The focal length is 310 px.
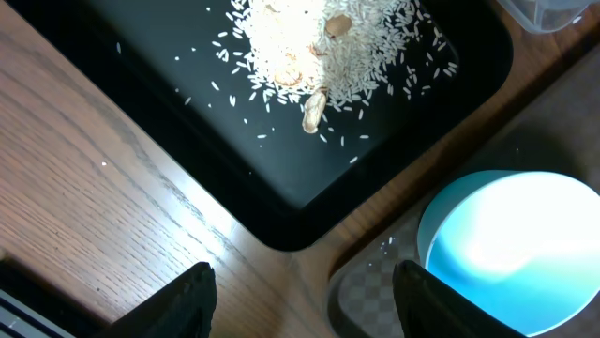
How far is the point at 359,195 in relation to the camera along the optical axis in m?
0.194

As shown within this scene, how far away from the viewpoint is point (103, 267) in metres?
0.245

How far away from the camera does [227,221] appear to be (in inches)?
9.26

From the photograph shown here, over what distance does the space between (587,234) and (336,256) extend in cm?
16.9

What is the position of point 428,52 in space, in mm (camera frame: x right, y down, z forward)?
(84, -78, 201)

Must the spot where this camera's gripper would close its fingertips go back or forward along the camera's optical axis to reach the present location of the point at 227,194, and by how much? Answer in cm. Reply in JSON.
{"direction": "forward", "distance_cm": 10.2}

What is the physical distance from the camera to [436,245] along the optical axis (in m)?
0.234

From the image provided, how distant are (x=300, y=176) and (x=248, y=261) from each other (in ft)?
0.272

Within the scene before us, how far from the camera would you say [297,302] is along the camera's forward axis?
0.839ft

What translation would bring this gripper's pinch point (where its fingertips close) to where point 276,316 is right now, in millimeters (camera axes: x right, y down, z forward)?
(-22, 92, 164)

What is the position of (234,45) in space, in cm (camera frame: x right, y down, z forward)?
(-4.4, -8.1, 19.8)

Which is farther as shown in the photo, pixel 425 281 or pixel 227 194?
pixel 227 194

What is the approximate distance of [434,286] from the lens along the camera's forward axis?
0.241 ft

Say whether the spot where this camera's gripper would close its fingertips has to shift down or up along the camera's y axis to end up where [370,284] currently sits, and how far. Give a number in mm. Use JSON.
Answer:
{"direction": "down", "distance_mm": 60}

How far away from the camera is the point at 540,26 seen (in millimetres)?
194

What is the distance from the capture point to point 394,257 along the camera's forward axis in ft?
0.795

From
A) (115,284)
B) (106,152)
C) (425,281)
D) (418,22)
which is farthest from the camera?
(115,284)

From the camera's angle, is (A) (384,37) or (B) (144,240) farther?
(B) (144,240)

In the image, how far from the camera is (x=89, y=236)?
9.34 inches

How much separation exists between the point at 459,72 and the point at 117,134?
242 mm

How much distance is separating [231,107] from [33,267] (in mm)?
211

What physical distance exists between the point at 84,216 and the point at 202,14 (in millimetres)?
175

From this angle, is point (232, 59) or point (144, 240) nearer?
point (232, 59)

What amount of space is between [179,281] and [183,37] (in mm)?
171

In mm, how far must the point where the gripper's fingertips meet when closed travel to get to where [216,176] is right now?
126

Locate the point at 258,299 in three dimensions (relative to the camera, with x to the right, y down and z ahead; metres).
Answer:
(-0.037, 0.108, 0.255)

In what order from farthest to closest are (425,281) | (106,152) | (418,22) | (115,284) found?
(115,284), (106,152), (418,22), (425,281)
